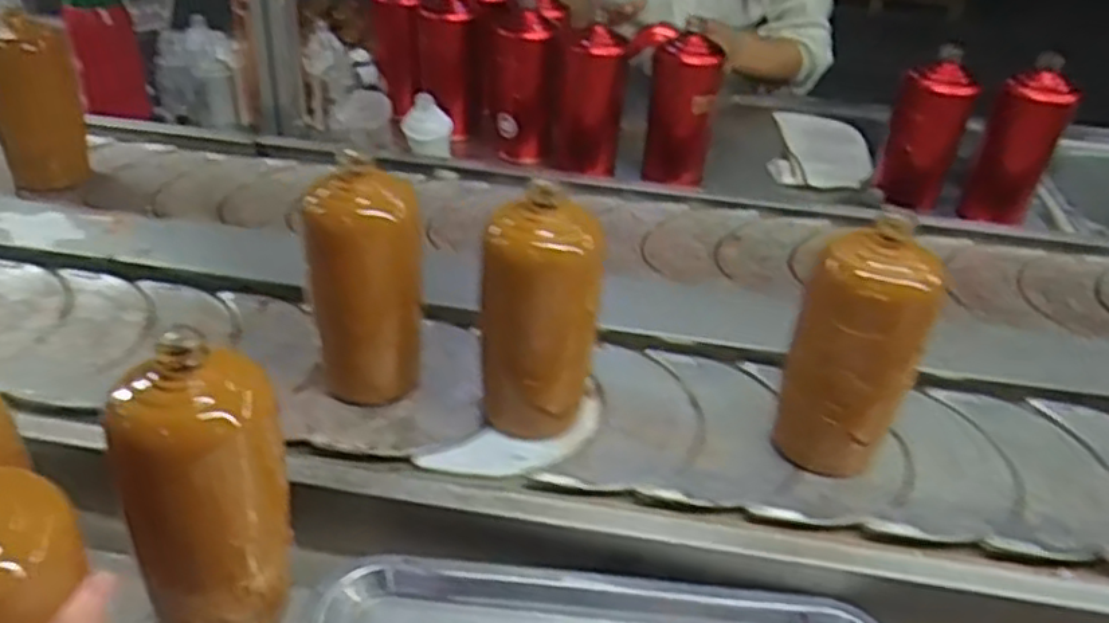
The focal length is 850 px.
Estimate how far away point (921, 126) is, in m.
0.90
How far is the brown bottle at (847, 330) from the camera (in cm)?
57.1
